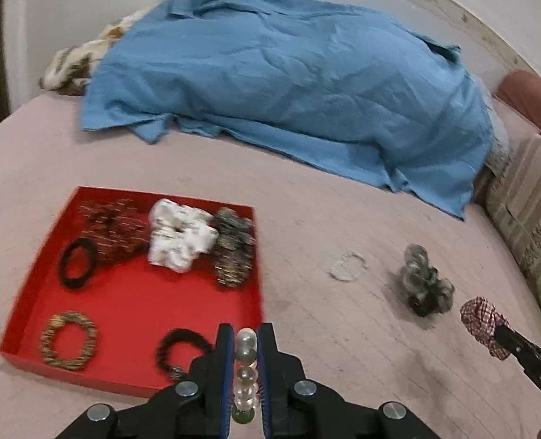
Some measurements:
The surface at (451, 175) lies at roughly 0.633m from the camera.
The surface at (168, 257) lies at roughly 0.280m from the camera.
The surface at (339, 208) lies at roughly 0.485m from the camera.
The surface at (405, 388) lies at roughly 0.257m from the camera.
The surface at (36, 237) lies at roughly 0.272m from the camera.
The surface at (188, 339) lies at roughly 0.236m from the camera.
